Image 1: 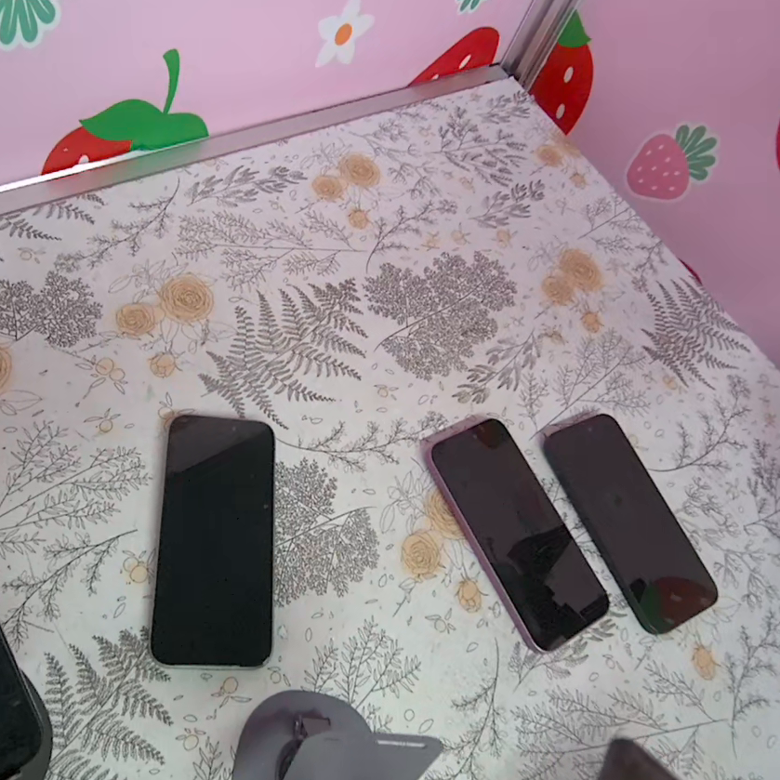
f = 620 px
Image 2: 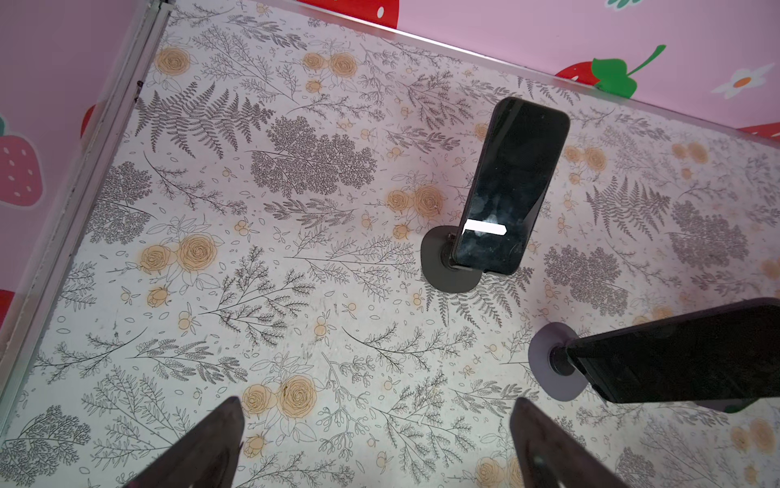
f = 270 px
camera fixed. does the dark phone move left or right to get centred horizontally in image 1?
right
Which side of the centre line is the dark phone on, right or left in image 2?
right
